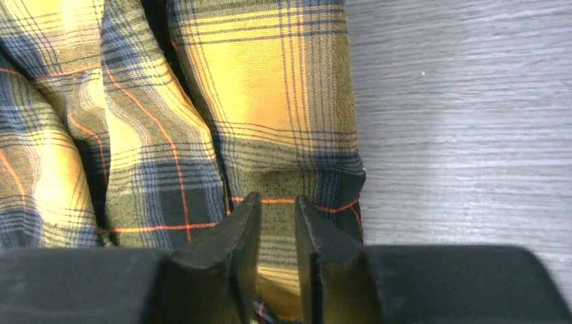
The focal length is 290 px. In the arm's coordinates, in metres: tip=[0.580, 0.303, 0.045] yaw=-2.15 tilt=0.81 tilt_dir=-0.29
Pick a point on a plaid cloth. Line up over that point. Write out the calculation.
Plaid cloth: at (177, 99)
Going straight down, the gripper lands at: (276, 200)
Offset right in the picture: about -0.035 m
Offset up in the picture: about 0.049 m
Picture right, in the arm's axes = (cos(yaw), sin(yaw)) = (cos(-2.15), sin(-2.15)) = (-0.547, -0.837)
Picture up, in the arm's axes = (-sin(yaw), cos(yaw)) = (0.837, -0.547)
Move = offset right * picture right + offset up * picture up = -0.035 * (-0.547, -0.837) + 0.049 * (0.837, -0.547) = (0.060, 0.002) m
Goal = tip + move = (0.580, 0.303) + (0.060, 0.002) = (0.640, 0.305) m
Length of the move = sqrt(0.060^2 + 0.002^2) = 0.060 m
Lined up before the move (within 0.02 m)? 0.060 >= 0.02, so no
